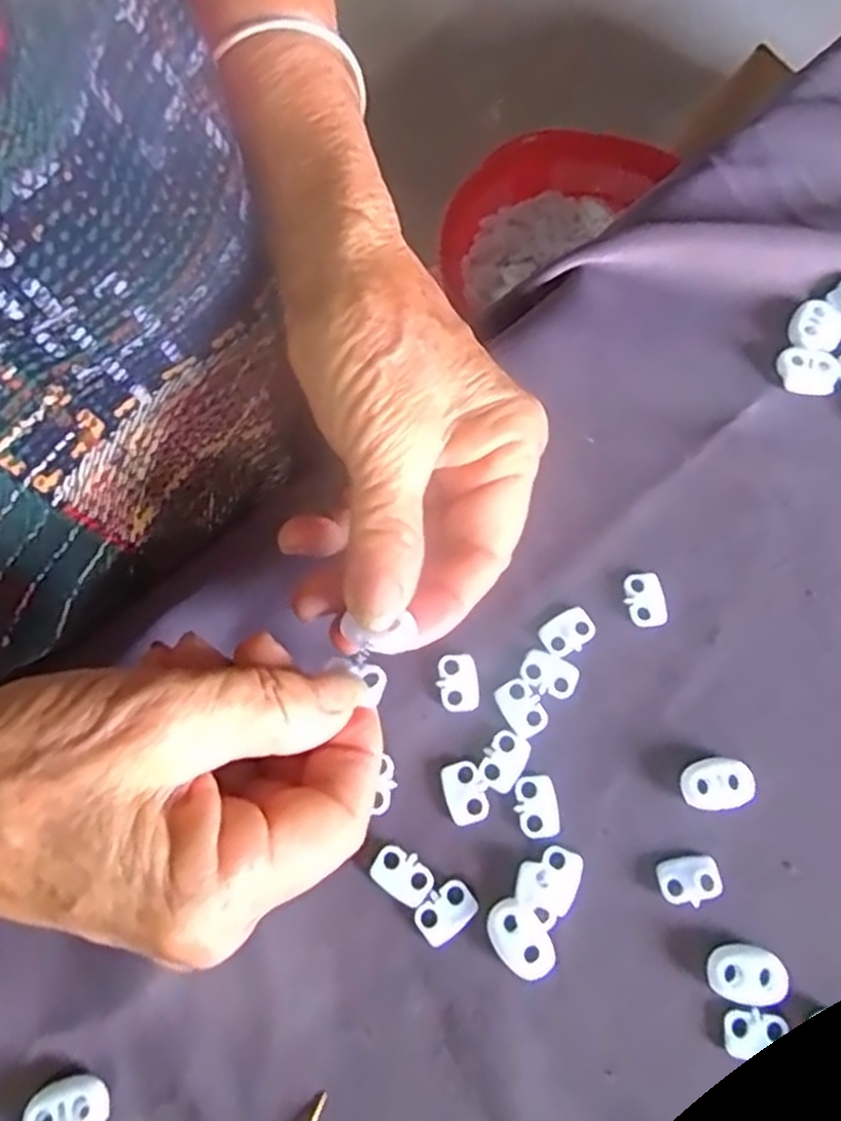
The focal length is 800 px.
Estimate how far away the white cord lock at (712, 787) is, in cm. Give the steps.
Edge pixels: (678, 785), (756, 785)
Actual size ≈ 2.5 cm
Apparent size = 756 - 678 = 78 px
Distance from the camera = focal length * actual size / apparent size = 800 * 2.5 / 78 = 25.6 cm
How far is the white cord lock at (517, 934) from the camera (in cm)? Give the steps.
Edge pixels: (495, 905), (546, 976)
Actual size ≈ 2.6 cm
Apparent size = sqrt((546 - 495)^2 + (976 - 905)^2) = 87 px
Distance from the camera = focal length * actual size / apparent size = 800 * 2.6 / 87 = 23.9 cm
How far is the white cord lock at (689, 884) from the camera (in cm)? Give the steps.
Edge pixels: (656, 881), (722, 881)
Actual size ≈ 2.0 cm
Apparent size = 722 - 656 = 66 px
Distance from the camera = focal length * actual size / apparent size = 800 * 2.0 / 66 = 24.2 cm
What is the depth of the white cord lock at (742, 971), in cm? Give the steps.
Edge pixels: (706, 975), (788, 975)
Actual size ≈ 2.4 cm
Apparent size = 788 - 706 = 82 px
Distance from the camera = focal length * actual size / apparent size = 800 * 2.4 / 82 = 23.4 cm
